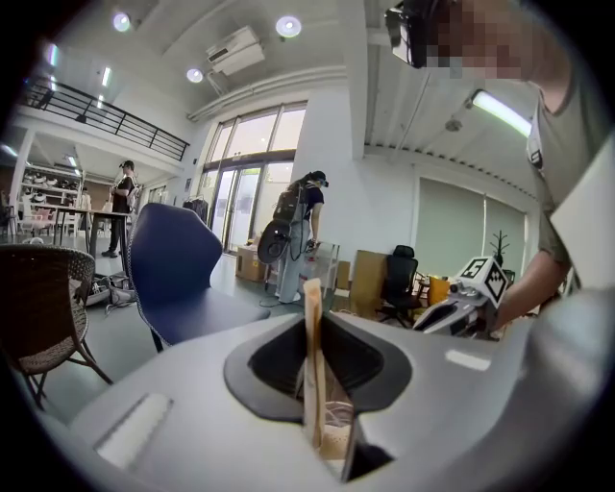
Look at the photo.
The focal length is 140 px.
Depth order question: does pixel (247,208) come after pixel (398,125) going away from the camera? (yes/no)
=> Yes.
Can you tell me which is farther away, pixel (353,237) or pixel (189,310)?
=> pixel (353,237)
Tell me the distance between pixel (353,237) and pixel (247,208). (in centimeters)
=> 254
What's the z-distance of pixel (391,286) from the camera (centimeters)?
=> 205
Which object lies further away from the lens, pixel (300,132) or pixel (430,157)?
=> pixel (300,132)
